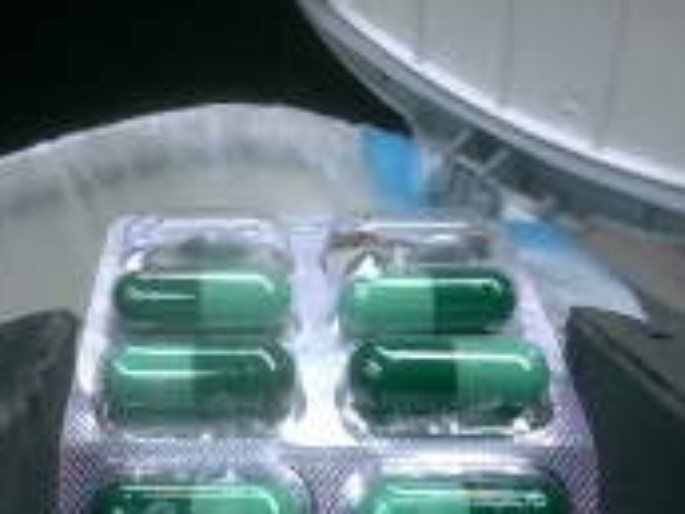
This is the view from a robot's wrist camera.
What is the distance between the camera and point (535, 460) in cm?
The distance from the camera to point (535, 460) comes out to 8.1 cm.
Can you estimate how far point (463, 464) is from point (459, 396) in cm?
The distance separating point (459, 396) and point (463, 464) is roughly 0.7 cm.
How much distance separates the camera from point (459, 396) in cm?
The distance from the camera to point (459, 396) comes out to 8.3 cm.
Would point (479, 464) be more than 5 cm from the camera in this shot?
yes
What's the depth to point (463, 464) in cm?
Along the camera's viewing axis, point (463, 464) is 8.0 cm out.
